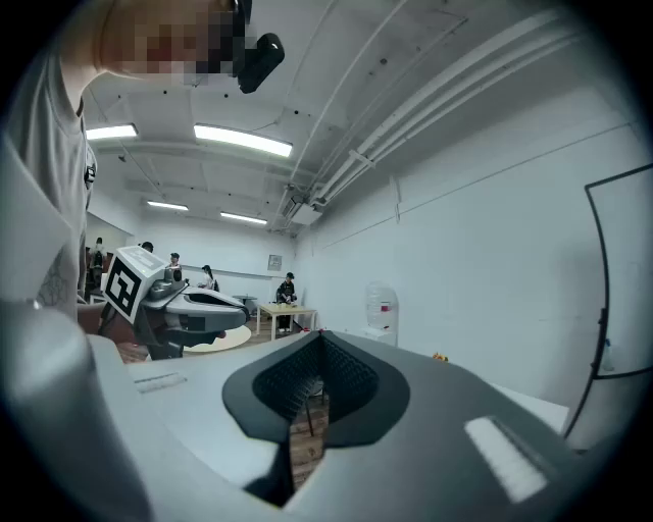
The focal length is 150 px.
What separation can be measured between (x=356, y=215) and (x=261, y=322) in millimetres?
3774

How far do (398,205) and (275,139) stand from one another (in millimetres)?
1549

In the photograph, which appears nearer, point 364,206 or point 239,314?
point 239,314

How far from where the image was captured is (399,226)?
5.294 feet

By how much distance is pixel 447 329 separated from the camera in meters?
1.003

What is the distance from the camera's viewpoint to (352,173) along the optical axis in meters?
1.823

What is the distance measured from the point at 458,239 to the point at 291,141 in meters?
2.612

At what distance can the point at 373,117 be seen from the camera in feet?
5.088

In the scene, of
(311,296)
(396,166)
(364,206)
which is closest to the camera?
(396,166)

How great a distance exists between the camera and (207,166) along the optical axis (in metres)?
2.312

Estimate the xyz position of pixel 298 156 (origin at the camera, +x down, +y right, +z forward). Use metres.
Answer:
(-1.796, -0.516, 2.411)

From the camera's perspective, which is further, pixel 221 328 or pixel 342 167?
pixel 342 167

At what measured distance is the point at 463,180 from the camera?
982mm

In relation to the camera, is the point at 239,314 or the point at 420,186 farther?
the point at 420,186

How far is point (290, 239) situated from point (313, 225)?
163.8 centimetres

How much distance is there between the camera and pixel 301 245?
473.6cm

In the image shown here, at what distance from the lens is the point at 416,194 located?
144.7cm

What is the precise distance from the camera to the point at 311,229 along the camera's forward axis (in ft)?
13.457

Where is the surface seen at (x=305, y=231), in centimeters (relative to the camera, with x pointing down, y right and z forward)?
(-79.6, -66.4, 455.7)

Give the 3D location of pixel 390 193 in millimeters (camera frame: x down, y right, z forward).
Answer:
(-819, 782, 1779)

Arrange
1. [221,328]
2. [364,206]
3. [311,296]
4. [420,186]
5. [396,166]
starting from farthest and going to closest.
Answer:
[311,296] → [364,206] → [396,166] → [420,186] → [221,328]

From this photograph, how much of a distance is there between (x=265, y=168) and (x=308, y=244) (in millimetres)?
2211

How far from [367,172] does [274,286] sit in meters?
4.250
